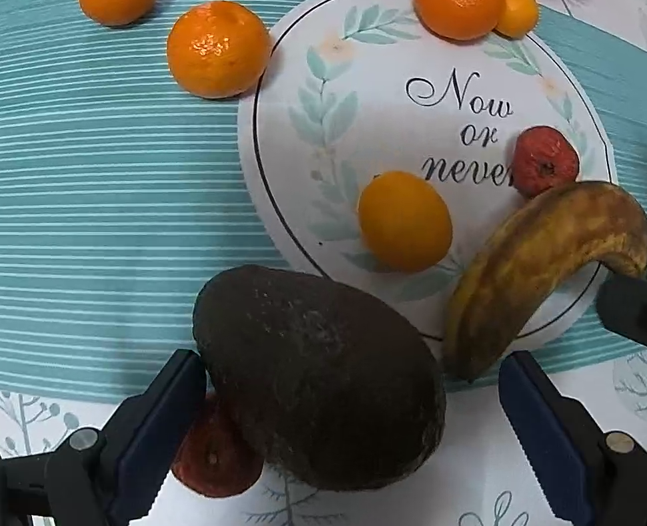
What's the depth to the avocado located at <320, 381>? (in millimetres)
91 mm
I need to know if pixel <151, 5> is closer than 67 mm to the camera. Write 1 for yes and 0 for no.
0
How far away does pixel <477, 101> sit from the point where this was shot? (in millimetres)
181 mm
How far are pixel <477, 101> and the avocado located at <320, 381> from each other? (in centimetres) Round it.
16 cm
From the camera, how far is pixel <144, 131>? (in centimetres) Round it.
15 cm
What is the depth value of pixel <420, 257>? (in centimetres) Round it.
14 cm
